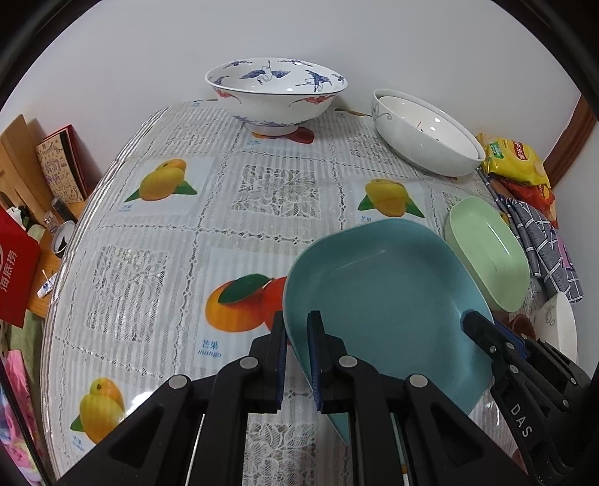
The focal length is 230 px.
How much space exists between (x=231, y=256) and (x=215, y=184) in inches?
3.46

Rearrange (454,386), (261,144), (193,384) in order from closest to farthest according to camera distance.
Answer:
(193,384) < (454,386) < (261,144)

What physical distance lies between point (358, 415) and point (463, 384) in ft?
0.407

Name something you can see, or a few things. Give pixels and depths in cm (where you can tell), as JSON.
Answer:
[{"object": "red bag", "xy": [15, 270]}, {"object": "blue plate", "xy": [386, 299], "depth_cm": 14.7}, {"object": "tabletop", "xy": [149, 231], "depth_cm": 18.2}, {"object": "patterned box", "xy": [59, 168]}]

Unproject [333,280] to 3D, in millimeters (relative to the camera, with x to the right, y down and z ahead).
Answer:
(24, 13, 146)

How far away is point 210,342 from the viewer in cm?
14.9

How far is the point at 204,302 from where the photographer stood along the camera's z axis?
16.2 cm

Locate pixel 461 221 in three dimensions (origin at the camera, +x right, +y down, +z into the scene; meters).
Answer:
(0.213, -0.050, 0.240)

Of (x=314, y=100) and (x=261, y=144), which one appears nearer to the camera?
(x=314, y=100)

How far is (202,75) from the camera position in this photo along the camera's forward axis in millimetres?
280

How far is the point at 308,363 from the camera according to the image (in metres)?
0.106

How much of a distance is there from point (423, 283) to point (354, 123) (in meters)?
0.296

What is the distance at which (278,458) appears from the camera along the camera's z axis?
0.375 feet

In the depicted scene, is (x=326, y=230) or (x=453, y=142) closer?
(x=326, y=230)

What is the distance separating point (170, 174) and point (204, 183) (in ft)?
0.159

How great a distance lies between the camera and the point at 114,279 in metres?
0.156

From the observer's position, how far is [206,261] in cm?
17.7

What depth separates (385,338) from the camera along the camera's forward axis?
0.135m
